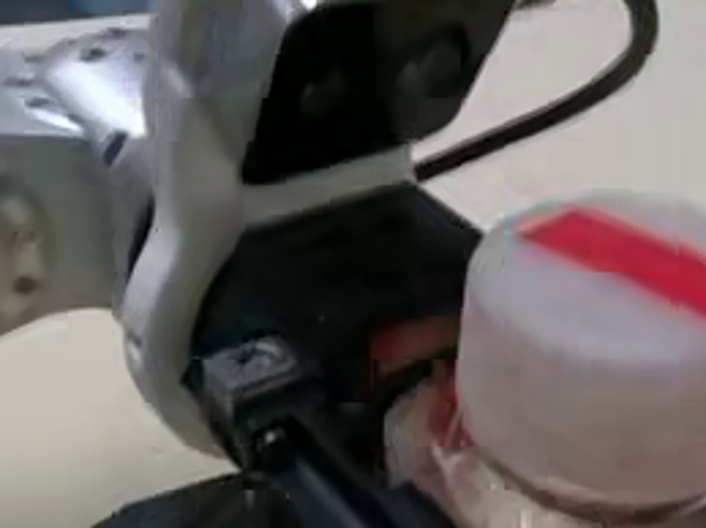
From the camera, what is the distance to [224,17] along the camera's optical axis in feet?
0.524

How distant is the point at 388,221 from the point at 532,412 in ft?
0.291

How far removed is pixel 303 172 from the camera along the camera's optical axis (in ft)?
0.604

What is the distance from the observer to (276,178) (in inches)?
7.13

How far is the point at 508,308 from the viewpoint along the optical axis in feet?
0.371

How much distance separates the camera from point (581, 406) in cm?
10.7

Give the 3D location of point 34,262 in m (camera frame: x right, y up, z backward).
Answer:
(-0.066, -0.001, -0.236)

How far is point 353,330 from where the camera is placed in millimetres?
169

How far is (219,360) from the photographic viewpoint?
17.7cm

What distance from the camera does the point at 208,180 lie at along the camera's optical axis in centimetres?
17.9

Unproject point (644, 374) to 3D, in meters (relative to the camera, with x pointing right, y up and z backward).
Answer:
(0.029, -0.011, -0.105)

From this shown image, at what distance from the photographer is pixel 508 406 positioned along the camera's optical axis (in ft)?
0.372

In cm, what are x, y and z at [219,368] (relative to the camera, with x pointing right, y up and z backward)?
(-2.1, -1.7, -17.4)
